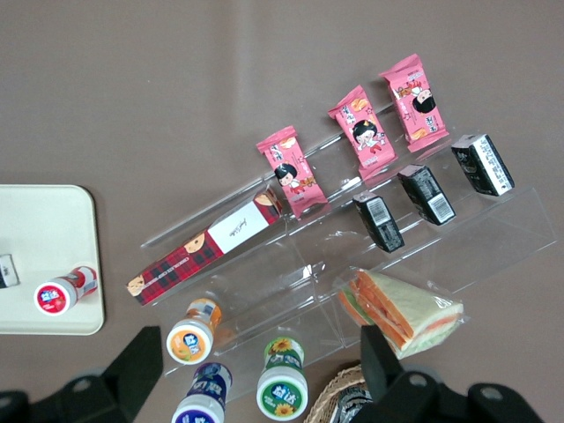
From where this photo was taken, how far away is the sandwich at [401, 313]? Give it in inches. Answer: Looks like 12.8 inches.
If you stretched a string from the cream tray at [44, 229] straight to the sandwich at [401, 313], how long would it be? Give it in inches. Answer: The distance is about 23.0 inches.
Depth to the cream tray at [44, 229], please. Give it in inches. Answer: The cream tray at [44, 229] sits about 22.7 inches away.
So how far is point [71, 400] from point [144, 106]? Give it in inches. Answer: Just about 20.8 inches.
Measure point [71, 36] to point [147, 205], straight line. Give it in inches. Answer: 11.3 inches
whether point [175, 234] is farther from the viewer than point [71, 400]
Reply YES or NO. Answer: YES
